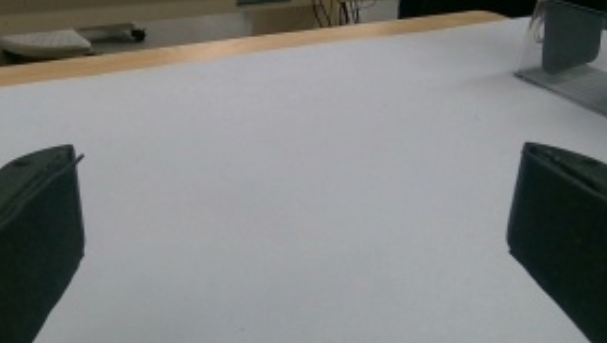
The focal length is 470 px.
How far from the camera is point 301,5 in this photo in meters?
1.643

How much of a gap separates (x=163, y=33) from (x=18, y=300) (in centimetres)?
221.7

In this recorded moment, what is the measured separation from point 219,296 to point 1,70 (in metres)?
0.349

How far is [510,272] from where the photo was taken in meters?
0.236

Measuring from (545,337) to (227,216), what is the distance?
0.484ft

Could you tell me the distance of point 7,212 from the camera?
0.066m

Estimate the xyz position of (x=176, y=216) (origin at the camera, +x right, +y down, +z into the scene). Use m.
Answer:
(-0.066, 0.023, 0.239)

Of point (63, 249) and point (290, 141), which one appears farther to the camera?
point (290, 141)

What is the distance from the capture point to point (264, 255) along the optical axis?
225 mm

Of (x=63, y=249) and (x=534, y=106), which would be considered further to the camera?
(x=534, y=106)

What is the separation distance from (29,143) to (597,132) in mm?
397

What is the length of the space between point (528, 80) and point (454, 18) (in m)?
0.245

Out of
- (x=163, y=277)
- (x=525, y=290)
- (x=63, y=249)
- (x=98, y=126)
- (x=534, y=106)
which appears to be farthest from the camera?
(x=534, y=106)

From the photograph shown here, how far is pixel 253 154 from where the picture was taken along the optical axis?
0.296m

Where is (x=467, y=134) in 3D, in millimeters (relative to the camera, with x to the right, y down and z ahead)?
(114, -27, 345)

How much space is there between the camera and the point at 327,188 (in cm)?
27.5

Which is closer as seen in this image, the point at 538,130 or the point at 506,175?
the point at 506,175

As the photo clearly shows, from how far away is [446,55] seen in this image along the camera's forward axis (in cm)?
48.2

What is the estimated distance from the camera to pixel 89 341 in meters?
0.175

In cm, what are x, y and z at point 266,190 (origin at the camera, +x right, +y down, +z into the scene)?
(-2.1, 1.1, 26.6)

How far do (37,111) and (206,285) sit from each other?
0.202 meters

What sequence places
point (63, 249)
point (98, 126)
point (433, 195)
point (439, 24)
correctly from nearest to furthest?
point (63, 249), point (433, 195), point (98, 126), point (439, 24)

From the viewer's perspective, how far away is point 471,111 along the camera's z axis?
379 millimetres
